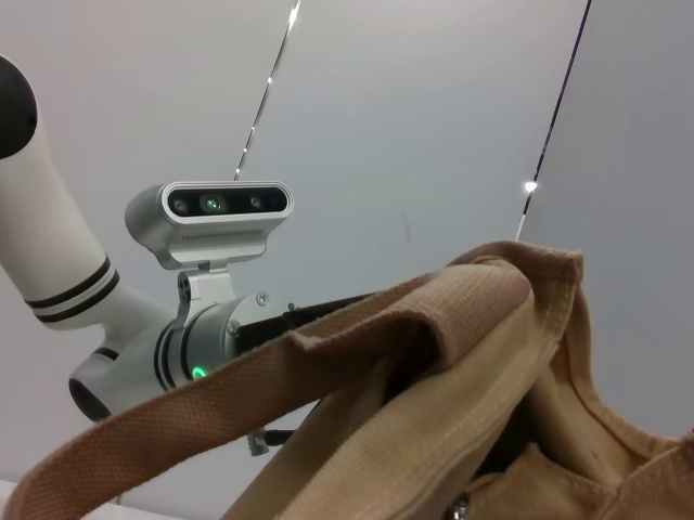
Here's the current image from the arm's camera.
From the viewpoint of this photo, the spot at pixel x=631, y=208 is 75.8 cm away.
Out of the spot at pixel x=159, y=178 and the spot at pixel x=540, y=56, closest to the camera is the spot at pixel x=159, y=178.
The camera is separated from the spot at pixel x=542, y=208 by 90.6 cm.
The segment joining the spot at pixel x=159, y=178 and the spot at pixel x=292, y=191 has a length of 15.6 cm.
The estimated depth of the spot at pixel x=177, y=74 from the camera is 75.9 cm.
From the lens, the spot at pixel x=604, y=180 is about 81.2 cm away.
The spot at pixel x=292, y=191 has a depth from the camera of 81.2 cm.
